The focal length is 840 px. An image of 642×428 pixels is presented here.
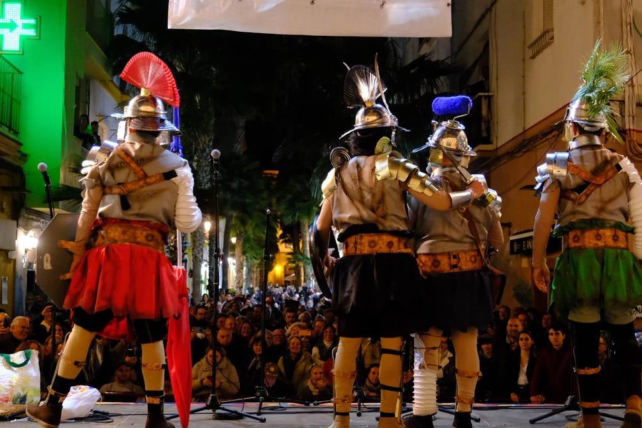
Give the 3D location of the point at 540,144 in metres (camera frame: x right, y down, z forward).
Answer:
(3.76, -1.20, 14.27)

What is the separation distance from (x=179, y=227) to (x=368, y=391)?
2.96 metres

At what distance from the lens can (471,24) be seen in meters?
18.8

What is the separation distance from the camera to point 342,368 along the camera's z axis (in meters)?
5.00

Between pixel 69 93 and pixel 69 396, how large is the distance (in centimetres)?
1397

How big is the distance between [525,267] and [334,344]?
7.37m

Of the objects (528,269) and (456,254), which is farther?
(528,269)

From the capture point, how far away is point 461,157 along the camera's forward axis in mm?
5470

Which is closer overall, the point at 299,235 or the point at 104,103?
the point at 104,103

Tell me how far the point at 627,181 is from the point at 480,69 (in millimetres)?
13319

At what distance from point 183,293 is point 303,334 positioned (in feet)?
11.2

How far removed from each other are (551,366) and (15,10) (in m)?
8.92

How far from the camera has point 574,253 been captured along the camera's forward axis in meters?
5.13

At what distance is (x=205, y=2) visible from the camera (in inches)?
188

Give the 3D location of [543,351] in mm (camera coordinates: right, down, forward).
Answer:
(2041, 1260, 7684)

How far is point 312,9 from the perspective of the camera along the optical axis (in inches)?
190

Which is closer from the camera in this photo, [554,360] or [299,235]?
[554,360]

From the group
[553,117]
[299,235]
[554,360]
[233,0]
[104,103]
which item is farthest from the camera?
[299,235]

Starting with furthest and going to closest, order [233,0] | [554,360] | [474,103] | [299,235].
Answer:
[299,235], [474,103], [554,360], [233,0]

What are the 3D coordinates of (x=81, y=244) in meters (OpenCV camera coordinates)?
(-1.44, 0.18, 5.06)

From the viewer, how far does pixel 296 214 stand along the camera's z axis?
21.0 metres

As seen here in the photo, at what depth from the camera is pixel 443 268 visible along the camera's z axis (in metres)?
5.28

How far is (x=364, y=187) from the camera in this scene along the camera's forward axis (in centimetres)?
503
